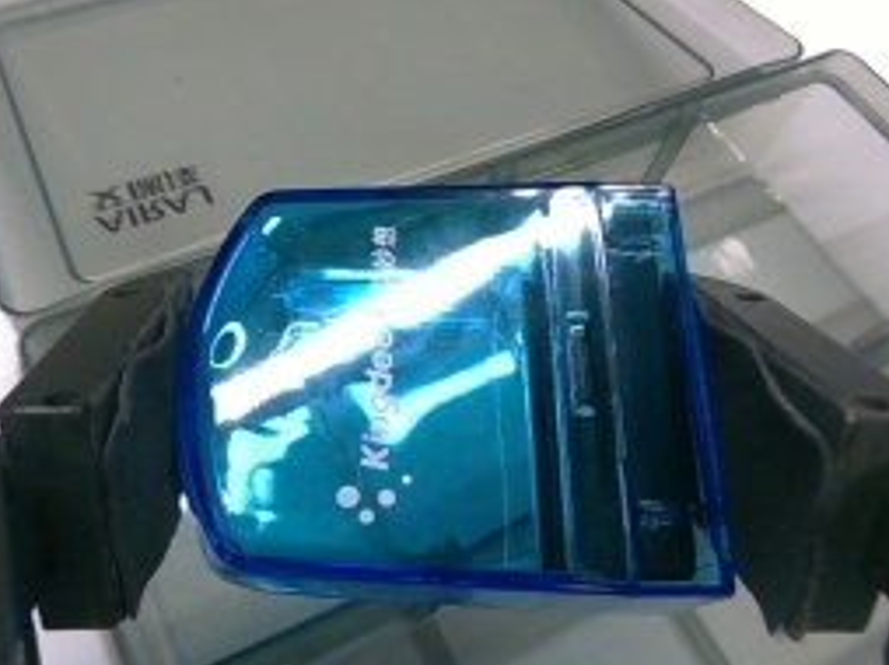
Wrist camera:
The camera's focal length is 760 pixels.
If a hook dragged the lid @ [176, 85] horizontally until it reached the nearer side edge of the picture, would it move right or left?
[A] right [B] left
B
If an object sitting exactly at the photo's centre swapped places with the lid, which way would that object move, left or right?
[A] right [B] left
B
